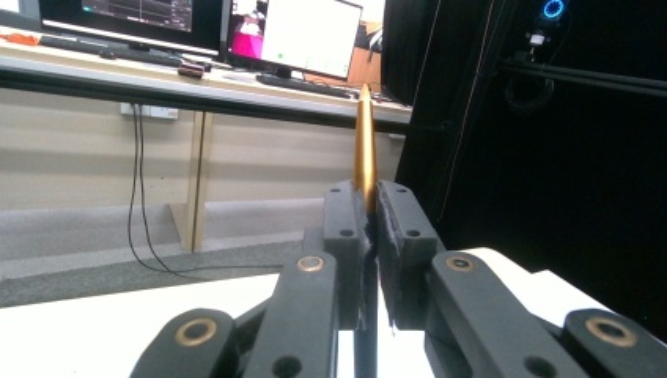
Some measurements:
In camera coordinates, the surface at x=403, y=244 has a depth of 7.5 centimeters.
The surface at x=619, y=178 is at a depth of 98.6 centimeters.
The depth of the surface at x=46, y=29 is 122.5 centimeters.
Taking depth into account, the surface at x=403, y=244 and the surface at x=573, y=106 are 132.4 centimeters apart.
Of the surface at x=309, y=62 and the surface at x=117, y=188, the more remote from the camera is the surface at x=309, y=62.
